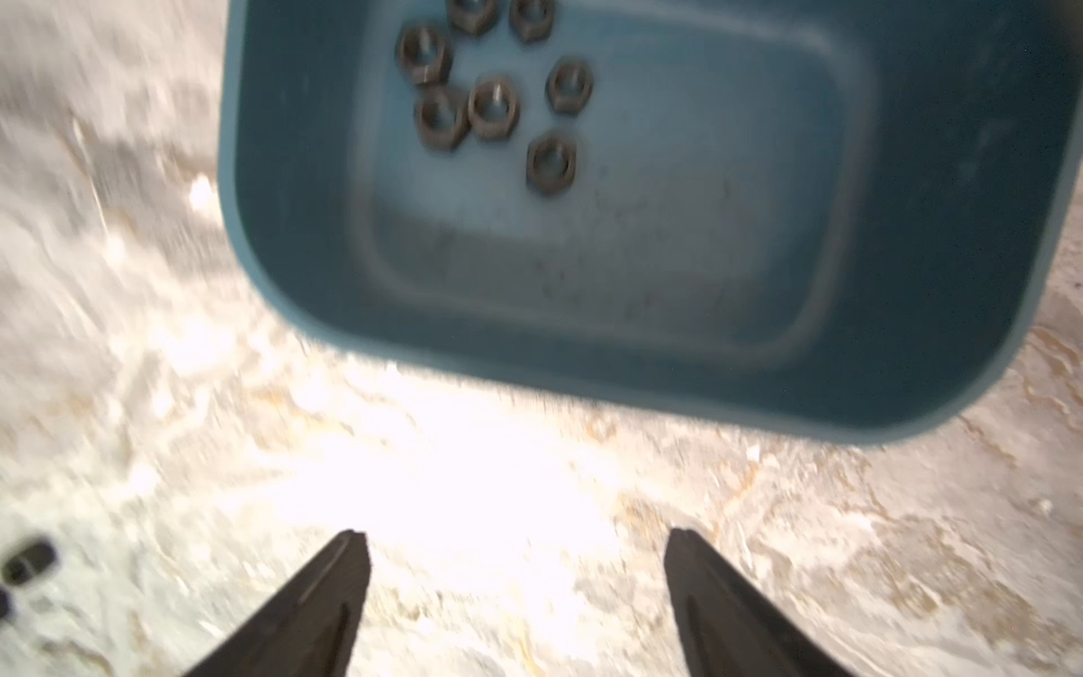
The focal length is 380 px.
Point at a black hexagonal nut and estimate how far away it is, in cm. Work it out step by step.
Position in the image: (528, 22)
Edge pixels: (509, 22), (553, 22)
Apparent size = 553 − 509 = 44 px
True size ≈ 1.9 cm
Depth = focal length × true size ÷ apparent size = 380 × 1.9 ÷ 44 = 16.4 cm
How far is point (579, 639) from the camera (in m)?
0.195
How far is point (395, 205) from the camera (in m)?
0.173
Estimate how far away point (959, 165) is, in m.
0.137
